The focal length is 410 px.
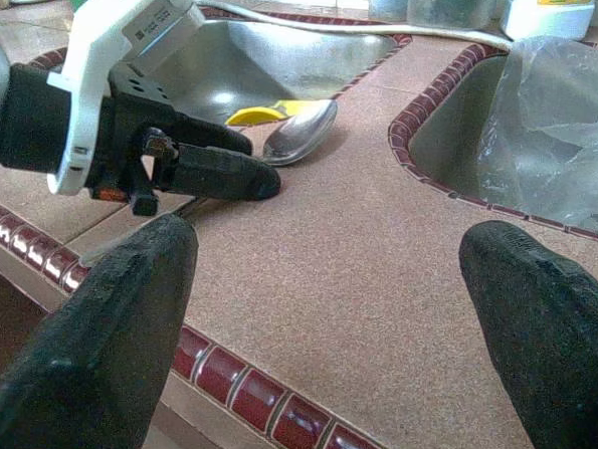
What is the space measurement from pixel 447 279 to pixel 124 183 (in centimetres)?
16.1

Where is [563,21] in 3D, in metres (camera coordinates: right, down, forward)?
(0.278, -0.214, 0.415)

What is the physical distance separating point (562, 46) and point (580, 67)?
0.101ft

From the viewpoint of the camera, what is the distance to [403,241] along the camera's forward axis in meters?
0.21

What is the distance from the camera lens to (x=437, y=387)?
151 mm

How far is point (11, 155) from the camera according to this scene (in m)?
0.17

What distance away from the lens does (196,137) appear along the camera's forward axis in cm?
22.6

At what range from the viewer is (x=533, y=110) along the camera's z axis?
1.400 ft

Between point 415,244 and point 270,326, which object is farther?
point 415,244

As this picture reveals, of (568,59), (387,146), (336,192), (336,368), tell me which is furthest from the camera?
(568,59)

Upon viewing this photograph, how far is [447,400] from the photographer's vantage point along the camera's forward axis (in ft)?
0.48

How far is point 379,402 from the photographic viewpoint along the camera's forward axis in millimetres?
149

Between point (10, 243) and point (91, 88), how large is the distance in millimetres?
135

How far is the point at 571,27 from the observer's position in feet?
1.38

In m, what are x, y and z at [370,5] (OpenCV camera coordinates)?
(0.098, -0.302, 0.546)

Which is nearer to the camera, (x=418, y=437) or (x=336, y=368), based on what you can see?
(x=418, y=437)

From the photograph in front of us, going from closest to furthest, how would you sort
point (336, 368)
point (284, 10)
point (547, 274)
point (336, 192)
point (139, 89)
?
1. point (547, 274)
2. point (336, 368)
3. point (139, 89)
4. point (336, 192)
5. point (284, 10)

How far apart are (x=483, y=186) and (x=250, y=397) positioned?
37.4cm

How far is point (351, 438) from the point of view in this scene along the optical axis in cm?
14.1

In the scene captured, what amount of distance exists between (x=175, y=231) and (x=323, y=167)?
0.19 metres

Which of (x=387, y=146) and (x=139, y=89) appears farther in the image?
(x=387, y=146)

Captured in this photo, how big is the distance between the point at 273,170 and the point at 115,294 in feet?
0.61

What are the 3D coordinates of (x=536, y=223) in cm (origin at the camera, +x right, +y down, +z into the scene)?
(12.9, -0.1, 21.7)
